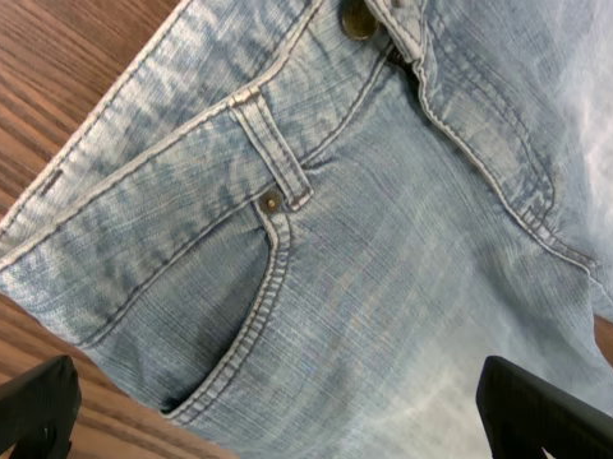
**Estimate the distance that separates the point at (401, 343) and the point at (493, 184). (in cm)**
10.5

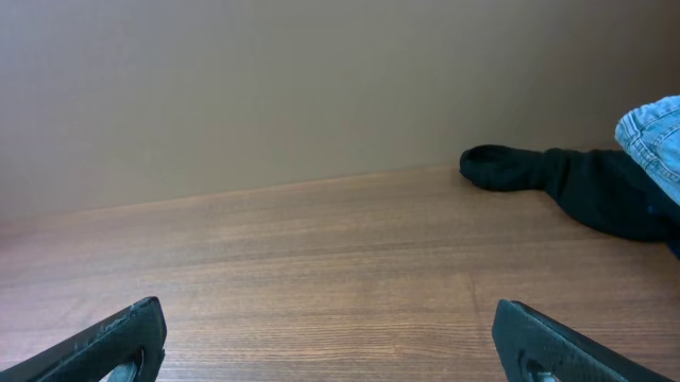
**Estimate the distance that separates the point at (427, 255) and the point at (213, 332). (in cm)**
24.7

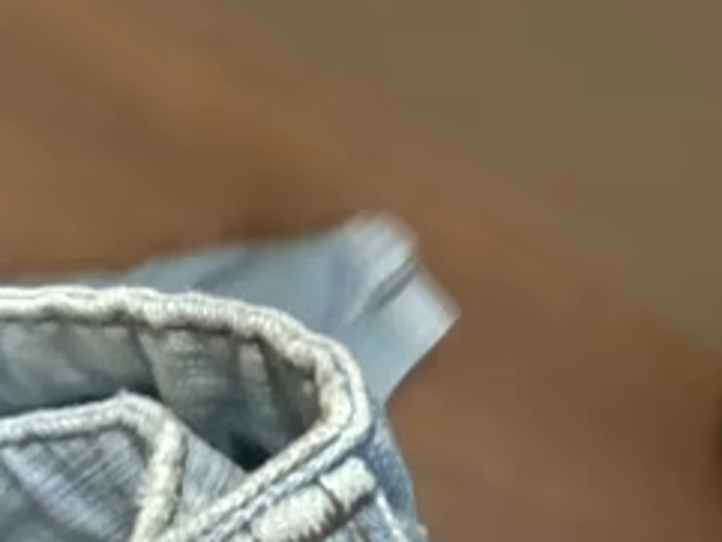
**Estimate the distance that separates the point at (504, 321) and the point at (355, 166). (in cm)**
14.2

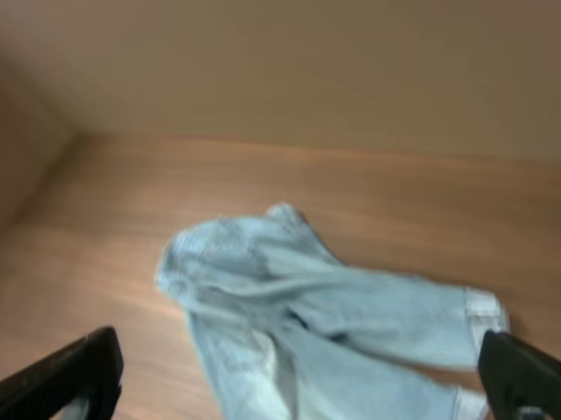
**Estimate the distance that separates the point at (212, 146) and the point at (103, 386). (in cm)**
78.1

